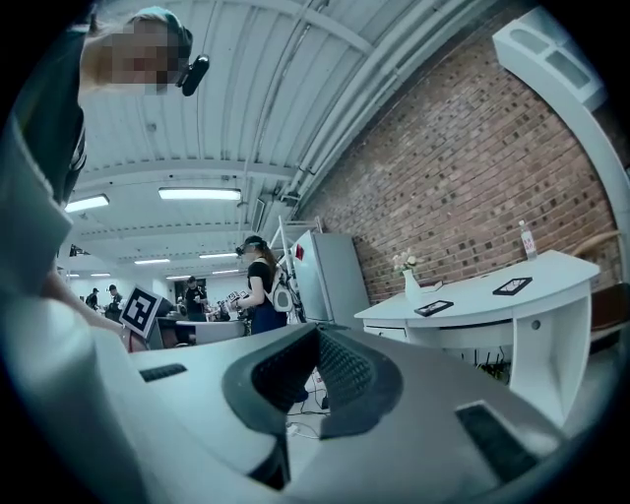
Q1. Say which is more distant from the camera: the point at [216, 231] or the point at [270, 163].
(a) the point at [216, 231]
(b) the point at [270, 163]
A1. (a)

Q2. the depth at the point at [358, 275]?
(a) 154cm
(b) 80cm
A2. (a)

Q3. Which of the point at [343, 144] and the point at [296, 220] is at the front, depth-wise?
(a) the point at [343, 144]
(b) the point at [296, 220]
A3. (a)

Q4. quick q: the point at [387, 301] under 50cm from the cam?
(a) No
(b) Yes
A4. (a)

